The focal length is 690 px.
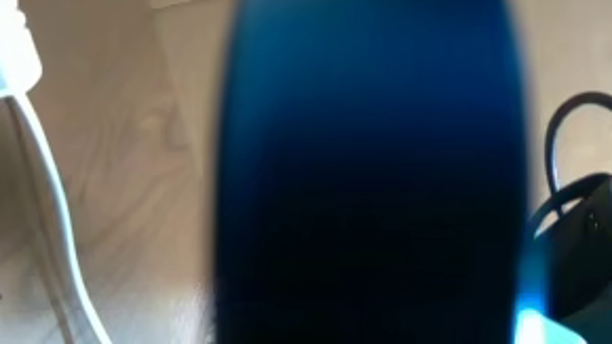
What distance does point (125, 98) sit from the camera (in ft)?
2.482

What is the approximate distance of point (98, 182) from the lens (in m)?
0.649

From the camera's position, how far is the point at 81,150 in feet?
2.059

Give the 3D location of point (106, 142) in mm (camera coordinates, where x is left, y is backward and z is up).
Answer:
(195, -683, 29)

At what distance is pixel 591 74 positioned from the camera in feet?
2.818

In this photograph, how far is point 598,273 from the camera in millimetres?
253

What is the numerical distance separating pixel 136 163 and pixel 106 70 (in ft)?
0.338

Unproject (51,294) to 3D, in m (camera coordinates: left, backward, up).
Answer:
(0.190, -0.528, -0.092)

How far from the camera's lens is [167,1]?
0.893m

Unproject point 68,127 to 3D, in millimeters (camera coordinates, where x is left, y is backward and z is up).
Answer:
(208, -613, 39)

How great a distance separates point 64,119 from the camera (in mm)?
607

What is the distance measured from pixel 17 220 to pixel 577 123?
0.692m

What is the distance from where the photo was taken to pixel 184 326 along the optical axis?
0.799m

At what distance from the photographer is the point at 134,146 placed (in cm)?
75.7
